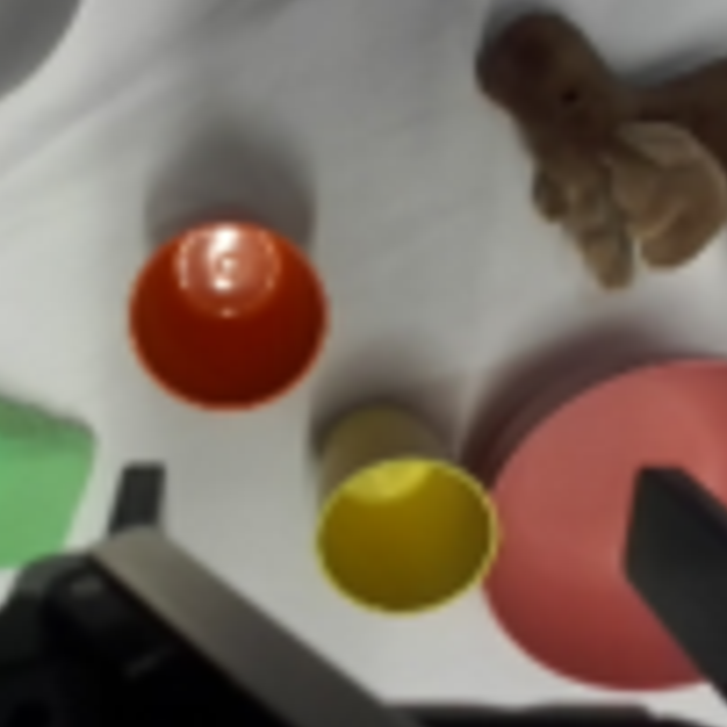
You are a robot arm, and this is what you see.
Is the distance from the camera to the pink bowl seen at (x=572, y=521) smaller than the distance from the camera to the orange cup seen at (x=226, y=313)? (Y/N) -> N
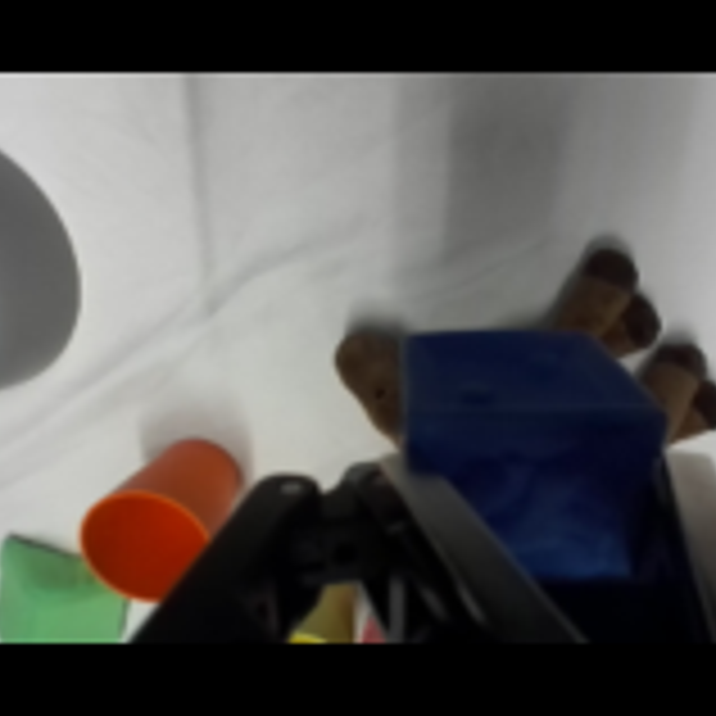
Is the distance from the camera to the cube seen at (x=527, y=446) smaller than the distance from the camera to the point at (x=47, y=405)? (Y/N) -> Y
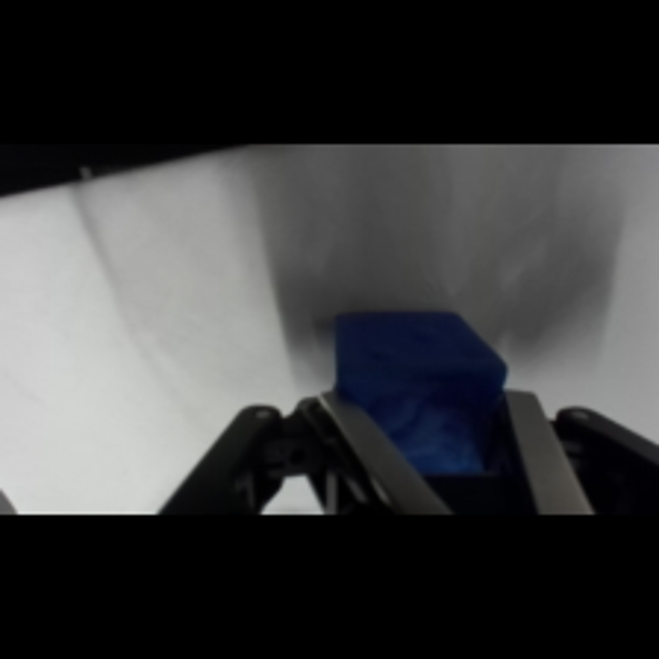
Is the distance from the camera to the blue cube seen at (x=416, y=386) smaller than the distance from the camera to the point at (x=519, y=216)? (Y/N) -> Y
